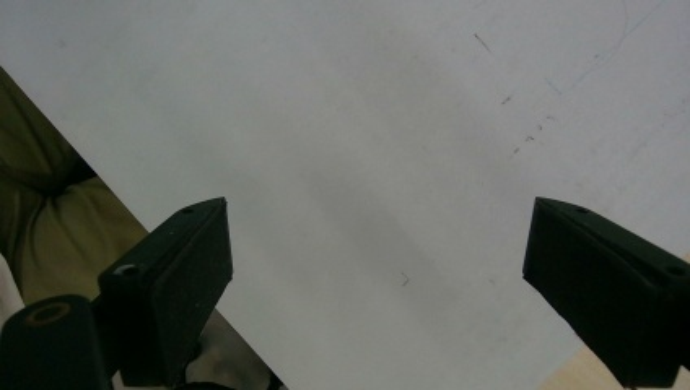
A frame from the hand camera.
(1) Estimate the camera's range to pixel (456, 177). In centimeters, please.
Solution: around 21.9 centimeters
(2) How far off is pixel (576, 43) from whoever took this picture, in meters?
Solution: around 0.218 meters
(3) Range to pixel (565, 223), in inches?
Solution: around 3.2 inches
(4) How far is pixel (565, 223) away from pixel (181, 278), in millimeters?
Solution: around 84 millimeters
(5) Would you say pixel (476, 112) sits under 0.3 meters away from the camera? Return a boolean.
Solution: true
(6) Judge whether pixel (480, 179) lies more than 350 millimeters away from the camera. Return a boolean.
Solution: false
